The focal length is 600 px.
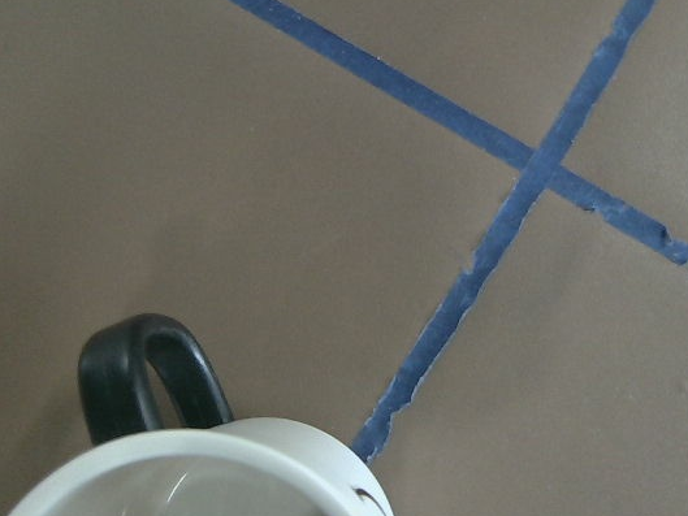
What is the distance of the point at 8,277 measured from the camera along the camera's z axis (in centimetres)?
22.4

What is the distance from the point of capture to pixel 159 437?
116mm

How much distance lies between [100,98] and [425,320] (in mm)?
149

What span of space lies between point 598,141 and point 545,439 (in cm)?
10.8

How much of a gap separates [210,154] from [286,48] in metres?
0.050

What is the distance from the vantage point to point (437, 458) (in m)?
0.205

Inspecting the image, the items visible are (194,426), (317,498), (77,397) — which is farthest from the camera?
(77,397)

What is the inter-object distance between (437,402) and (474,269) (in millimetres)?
48

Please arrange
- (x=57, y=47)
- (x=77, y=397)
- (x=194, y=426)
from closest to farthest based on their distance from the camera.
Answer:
(x=194, y=426) < (x=77, y=397) < (x=57, y=47)

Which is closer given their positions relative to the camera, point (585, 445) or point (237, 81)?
point (585, 445)

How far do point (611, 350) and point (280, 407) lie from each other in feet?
0.382

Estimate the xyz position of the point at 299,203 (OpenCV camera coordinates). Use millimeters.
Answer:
(-16, -20, 222)

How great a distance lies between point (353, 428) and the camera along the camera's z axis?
0.208m

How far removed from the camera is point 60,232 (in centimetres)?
22.6

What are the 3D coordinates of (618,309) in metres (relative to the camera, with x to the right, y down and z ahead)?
(0.095, 0.018, 0.208)

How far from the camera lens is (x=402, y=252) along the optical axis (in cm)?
21.7

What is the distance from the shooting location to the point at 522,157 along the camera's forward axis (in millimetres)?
219

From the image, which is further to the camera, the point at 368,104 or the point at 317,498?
the point at 368,104

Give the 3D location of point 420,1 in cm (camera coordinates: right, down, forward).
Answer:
(2.9, -9.8, 23.1)

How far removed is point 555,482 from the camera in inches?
7.93

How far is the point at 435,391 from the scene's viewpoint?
0.684ft

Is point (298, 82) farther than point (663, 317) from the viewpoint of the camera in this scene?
Yes

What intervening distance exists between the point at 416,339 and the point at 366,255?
0.035m
